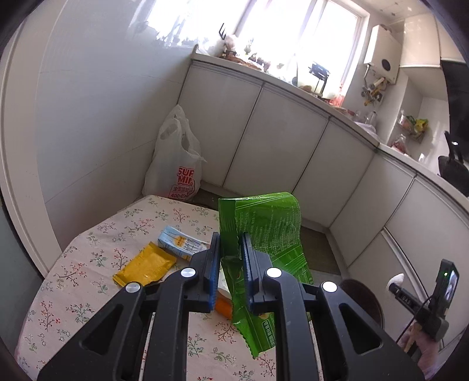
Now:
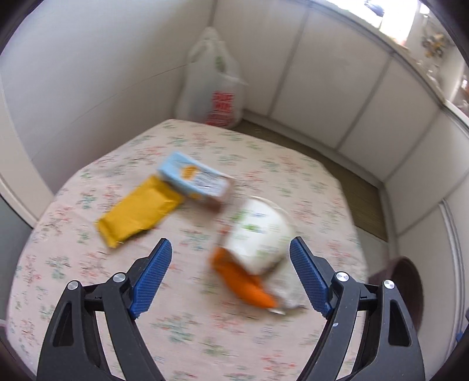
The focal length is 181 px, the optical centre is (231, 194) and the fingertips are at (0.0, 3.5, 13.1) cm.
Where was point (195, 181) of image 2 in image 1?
[185, 247]
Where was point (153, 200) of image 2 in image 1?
[157, 260]
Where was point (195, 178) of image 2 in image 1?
[184, 245]
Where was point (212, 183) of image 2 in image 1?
[197, 248]
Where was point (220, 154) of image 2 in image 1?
[196, 226]
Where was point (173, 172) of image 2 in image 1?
[169, 241]
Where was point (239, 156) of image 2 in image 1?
[210, 227]
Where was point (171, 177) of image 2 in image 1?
[168, 244]
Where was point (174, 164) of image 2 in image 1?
[169, 235]
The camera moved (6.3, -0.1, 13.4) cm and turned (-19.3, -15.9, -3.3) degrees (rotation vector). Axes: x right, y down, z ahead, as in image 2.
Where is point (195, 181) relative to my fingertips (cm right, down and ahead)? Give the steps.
Same point in image 1: (185, 247)
Lens distortion: small
Corrected for the turn = (185, 247) rotated by (19.3, 15.9, 3.3) degrees = (236, 182)
Parallax in x = 236 - 195 = 41 px
Pixels from centre = 236 - 231 = 5 px
Depth = (focal length * move right - pixels from centre * move ahead) / parallax = (181 * 6.3 - 5 * 13.4) / 41 = (1140.3 - 67) / 41 = 1073.3 / 41 = 26.2 cm
Right of the camera = (x - centre x) * depth / focal length = (195 - 231) * 26.2 / 181 = -5.2 cm
Down from the camera = (y - centre y) * depth / focal length = (181 - 194) * 26.2 / 181 = -1.9 cm
From the fingertips = (right, down, depth) - fingertips = (-5.2, -1.9, 26.2) - (0.0, 3.5, 13.1) = (-5.2, -5.4, 13.1) cm
Between the fingers? no
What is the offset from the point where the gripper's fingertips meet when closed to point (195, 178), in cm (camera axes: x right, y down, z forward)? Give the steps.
Same point in image 1: (184, 245)
Lens distortion: small
Corrected for the turn = (184, 245) rotated by (19.3, 15.9, 3.3) degrees = (235, 181)
Parallax in x = 235 - 195 = 40 px
Pixels from centre = 235 - 231 = 4 px
Depth = (focal length * move right - pixels from centre * move ahead) / parallax = (181 * 6.3 - 4 * 13.4) / 40 = (1140.3 - 53.6) / 40 = 1086.7 / 40 = 27.2 cm
Right of the camera = (x - centre x) * depth / focal length = (195 - 231) * 27.2 / 181 = -5.4 cm
Down from the camera = (y - centre y) * depth / focal length = (178 - 194) * 27.2 / 181 = -2.4 cm
From the fingertips = (right, down, depth) - fingertips = (-5.4, -2.4, 27.2) - (0.0, 3.5, 13.1) = (-5.4, -5.9, 14.1) cm
Between the fingers? no
